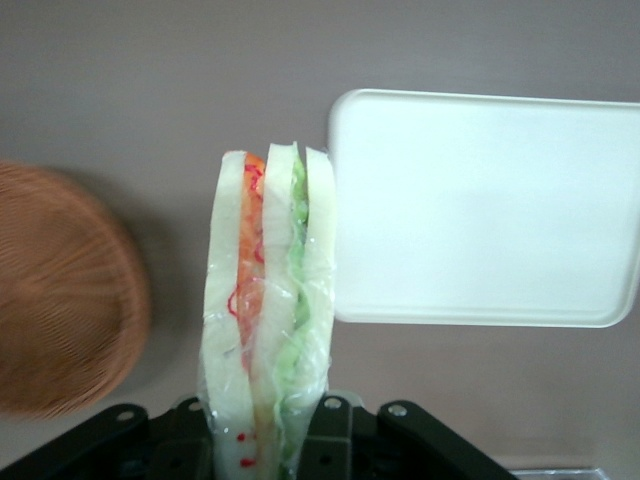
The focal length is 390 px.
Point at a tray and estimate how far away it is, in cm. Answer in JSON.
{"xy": [481, 204], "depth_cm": 44.0}
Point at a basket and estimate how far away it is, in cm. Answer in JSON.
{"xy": [61, 300], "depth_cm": 45.7}
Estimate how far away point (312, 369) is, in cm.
10.6
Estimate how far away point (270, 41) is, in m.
0.404
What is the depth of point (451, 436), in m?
0.099
